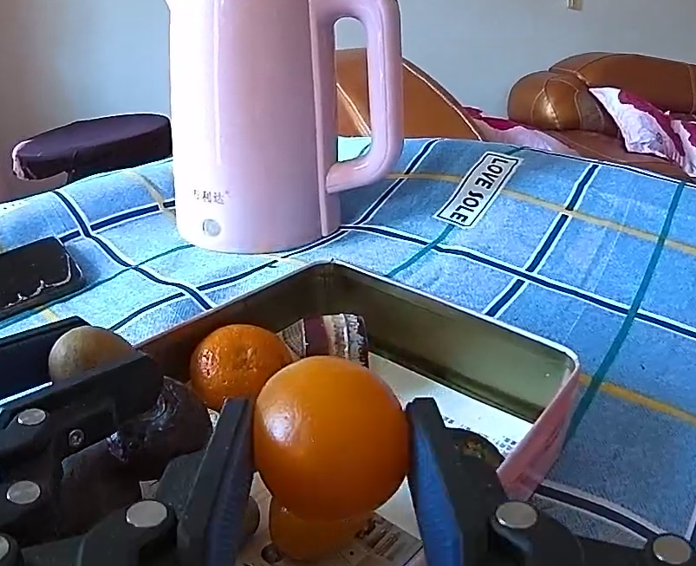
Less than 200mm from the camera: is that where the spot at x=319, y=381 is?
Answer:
yep
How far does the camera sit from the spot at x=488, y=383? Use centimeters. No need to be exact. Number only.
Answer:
24
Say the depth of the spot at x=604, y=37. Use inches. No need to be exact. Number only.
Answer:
95
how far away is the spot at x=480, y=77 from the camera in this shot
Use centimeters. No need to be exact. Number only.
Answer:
236
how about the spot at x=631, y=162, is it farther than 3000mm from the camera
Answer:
nope
